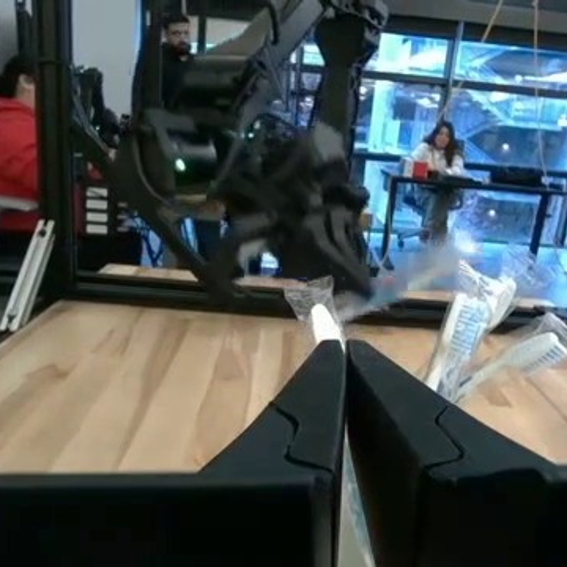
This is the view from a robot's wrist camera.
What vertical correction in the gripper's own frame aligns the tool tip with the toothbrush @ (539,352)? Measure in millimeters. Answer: 74 down
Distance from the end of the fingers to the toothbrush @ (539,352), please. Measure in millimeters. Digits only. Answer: 195
